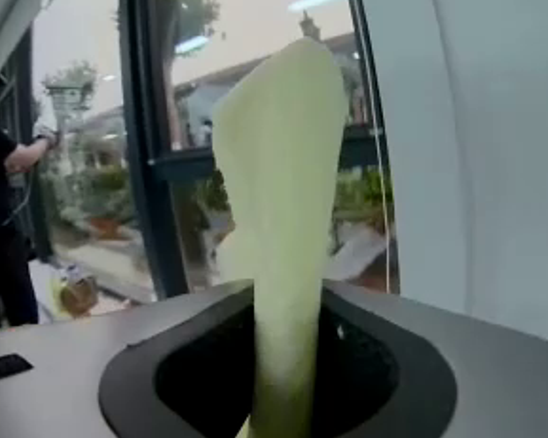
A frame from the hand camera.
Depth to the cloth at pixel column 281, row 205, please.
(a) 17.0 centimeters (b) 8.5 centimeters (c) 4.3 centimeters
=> b
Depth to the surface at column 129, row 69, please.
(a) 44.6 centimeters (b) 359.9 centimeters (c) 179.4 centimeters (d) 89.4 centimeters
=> d
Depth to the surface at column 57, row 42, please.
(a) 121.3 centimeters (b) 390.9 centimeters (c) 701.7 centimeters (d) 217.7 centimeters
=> a
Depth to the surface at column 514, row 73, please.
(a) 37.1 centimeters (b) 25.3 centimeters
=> b
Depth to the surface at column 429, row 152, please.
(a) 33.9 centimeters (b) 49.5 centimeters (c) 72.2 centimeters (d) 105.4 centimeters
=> a
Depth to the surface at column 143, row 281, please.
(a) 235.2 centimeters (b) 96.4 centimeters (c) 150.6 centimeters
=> c
